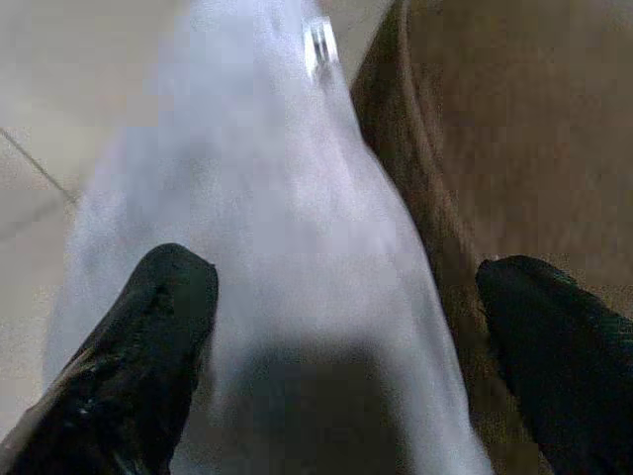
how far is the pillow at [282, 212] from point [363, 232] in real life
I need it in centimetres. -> Looks like 2.5 cm.
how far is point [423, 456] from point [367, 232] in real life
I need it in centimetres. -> Looks like 5.9 cm.
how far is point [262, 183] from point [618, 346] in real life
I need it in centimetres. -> Looks like 9.4 cm.
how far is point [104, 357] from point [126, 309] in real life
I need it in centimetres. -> Looks like 1.0 cm.
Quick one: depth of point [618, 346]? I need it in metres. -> It's about 0.064 m away.
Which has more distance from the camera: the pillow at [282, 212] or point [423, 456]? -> I'd go with the pillow at [282, 212].
